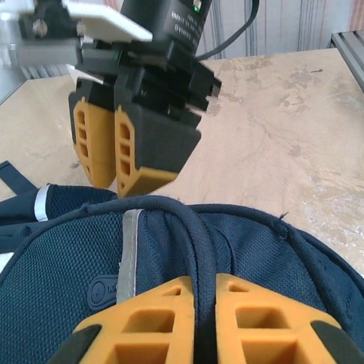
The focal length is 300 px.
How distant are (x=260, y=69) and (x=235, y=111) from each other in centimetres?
15.2

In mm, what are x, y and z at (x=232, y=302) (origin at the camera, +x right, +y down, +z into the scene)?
(12, 29, 71)

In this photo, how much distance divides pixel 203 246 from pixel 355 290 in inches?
2.84

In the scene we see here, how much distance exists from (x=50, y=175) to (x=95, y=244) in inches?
13.72

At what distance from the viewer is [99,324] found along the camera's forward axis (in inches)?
2.59

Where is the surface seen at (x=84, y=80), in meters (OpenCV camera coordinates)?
(-0.068, -0.071, 0.210)

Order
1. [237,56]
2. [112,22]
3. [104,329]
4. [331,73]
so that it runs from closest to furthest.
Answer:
[104,329] < [112,22] < [331,73] < [237,56]

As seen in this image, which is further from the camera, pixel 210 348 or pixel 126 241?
pixel 126 241

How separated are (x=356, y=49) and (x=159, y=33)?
543mm

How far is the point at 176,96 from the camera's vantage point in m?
0.183

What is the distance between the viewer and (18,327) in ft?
0.418

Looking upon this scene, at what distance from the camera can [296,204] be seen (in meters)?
0.318

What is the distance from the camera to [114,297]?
116 mm

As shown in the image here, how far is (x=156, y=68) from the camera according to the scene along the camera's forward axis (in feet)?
0.545

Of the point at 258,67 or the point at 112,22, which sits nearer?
the point at 112,22

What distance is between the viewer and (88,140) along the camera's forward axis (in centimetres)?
21.2

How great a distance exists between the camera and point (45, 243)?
14.3cm
